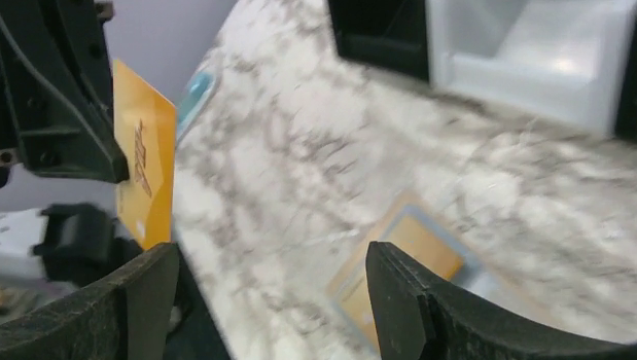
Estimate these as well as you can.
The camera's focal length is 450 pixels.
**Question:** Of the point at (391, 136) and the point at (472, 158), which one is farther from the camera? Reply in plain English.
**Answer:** From the camera's viewpoint, the farther of the point at (472, 158) and the point at (391, 136) is the point at (391, 136).

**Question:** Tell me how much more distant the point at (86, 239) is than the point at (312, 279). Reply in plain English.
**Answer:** The difference in camera distance, the point at (86, 239) minus the point at (312, 279), is 7.8 centimeters.

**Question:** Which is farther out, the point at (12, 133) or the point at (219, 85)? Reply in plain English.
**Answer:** Of the point at (12, 133) and the point at (219, 85), the one farther from the camera is the point at (219, 85).

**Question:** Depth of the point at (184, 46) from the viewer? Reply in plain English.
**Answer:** From the look of it, the point at (184, 46) is 71.8 centimeters from the camera.

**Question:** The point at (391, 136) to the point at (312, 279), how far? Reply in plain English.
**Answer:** The real-world distance between the point at (391, 136) and the point at (312, 279) is approximately 13.9 centimeters.

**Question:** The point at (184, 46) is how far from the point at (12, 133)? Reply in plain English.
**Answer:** The distance separating the point at (12, 133) and the point at (184, 46) is roughly 51.6 centimeters.

